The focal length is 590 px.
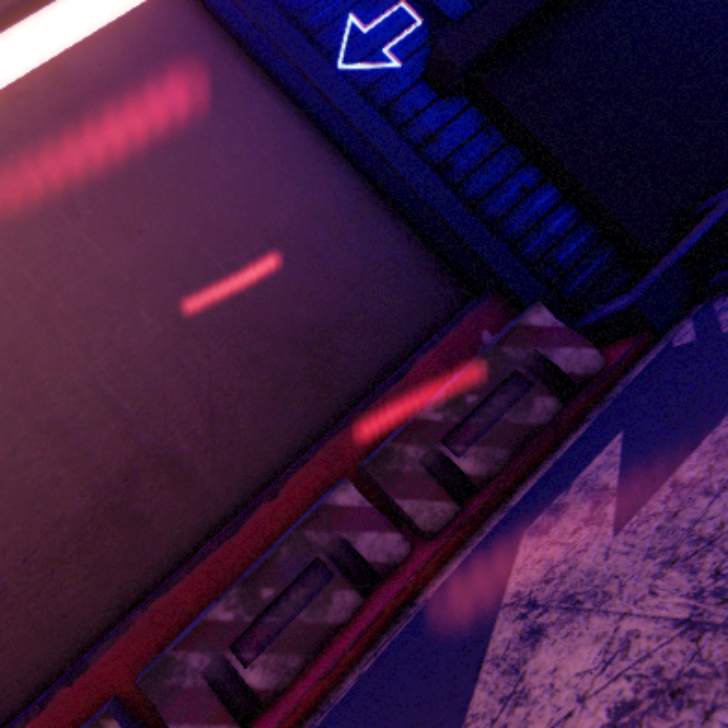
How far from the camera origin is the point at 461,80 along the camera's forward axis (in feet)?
25.2

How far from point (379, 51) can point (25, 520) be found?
737cm

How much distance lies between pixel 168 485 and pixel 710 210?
705 cm

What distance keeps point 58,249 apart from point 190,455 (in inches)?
122

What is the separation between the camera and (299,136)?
817cm

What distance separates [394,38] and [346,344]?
14.1 ft

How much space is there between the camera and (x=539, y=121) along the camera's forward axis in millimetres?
7733

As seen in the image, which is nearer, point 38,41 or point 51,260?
point 51,260

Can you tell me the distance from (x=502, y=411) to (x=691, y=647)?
3411mm

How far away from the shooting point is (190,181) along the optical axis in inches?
304

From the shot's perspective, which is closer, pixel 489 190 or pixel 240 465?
pixel 240 465

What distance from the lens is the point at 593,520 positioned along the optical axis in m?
3.96

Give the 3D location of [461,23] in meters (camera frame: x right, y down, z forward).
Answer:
(1.28, -4.56, 7.85)

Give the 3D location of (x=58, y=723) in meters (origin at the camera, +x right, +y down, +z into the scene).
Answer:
(-2.87, 3.35, 5.50)

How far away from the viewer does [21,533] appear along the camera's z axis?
247 inches

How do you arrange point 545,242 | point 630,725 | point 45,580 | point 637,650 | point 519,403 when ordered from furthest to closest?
point 545,242 > point 45,580 > point 519,403 > point 637,650 > point 630,725

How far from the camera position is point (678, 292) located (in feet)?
20.1

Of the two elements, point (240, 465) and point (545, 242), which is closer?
point (240, 465)

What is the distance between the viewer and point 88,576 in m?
6.36

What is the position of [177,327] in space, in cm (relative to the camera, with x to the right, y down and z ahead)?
(-237, -47, 730)

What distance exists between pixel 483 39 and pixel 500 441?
16.8ft

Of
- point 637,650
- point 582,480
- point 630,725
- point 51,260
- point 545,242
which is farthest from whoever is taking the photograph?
point 545,242

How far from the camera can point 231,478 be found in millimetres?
7030
